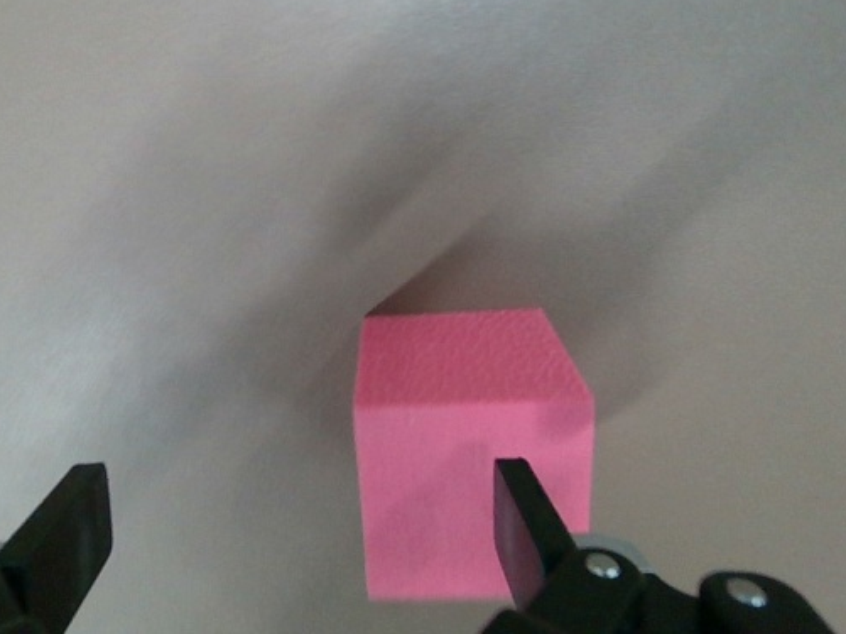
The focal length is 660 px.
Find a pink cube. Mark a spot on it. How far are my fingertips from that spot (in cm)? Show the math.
Where the fingertips would meet: pixel (304, 469), depth ≈ 16.4 cm
Pink cube: pixel (461, 389), depth ≈ 17.1 cm
Ahead = object depth - fingertip depth = 17.1 - 16.4 = 0.7 cm
Right of the fingertips ≈ 4.1 cm
Down from the fingertips ≈ -1.8 cm
Straight-line distance = √(ahead² + right² + down²) = √(0.7² + 4.1² + (-1.8)²) = 4.5 cm
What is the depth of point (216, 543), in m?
0.251
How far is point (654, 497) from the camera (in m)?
0.233
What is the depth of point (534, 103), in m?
0.200
